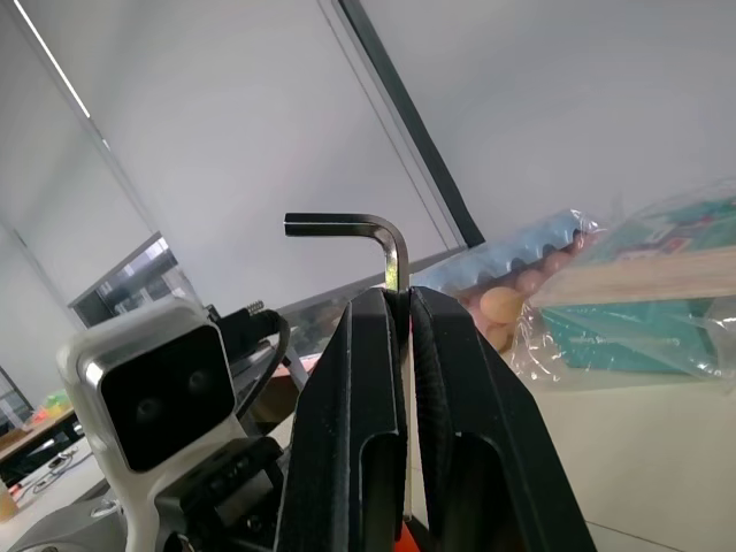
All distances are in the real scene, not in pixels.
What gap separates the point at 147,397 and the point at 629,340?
1.144ft

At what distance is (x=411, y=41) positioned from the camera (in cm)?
89.9

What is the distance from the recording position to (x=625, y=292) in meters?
0.361

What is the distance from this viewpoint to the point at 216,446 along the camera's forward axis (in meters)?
0.158

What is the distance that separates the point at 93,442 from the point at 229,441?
4.2cm

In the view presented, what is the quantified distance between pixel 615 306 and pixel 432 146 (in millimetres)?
679

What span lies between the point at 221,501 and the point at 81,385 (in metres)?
0.055

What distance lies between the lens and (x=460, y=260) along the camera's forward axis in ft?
1.831

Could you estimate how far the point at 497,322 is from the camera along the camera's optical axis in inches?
19.37

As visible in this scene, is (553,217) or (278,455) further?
(553,217)

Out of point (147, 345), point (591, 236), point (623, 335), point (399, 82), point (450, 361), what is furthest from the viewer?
point (399, 82)

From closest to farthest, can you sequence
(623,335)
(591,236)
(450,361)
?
1. (450,361)
2. (623,335)
3. (591,236)

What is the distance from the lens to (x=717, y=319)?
0.305 m

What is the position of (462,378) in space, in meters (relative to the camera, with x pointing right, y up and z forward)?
(0.015, -0.015, 0.067)

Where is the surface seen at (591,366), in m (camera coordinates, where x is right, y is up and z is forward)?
(0.199, -0.078, 0.390)

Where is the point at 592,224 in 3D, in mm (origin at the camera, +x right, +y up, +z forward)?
(280, 62, 548)

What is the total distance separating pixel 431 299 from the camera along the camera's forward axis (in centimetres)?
8.8

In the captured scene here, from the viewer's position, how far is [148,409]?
14.0 cm

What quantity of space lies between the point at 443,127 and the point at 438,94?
0.064m

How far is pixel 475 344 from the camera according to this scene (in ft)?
0.243

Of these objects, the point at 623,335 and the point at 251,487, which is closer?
the point at 251,487

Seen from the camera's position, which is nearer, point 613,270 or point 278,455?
point 278,455

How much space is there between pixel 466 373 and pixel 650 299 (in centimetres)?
33.4
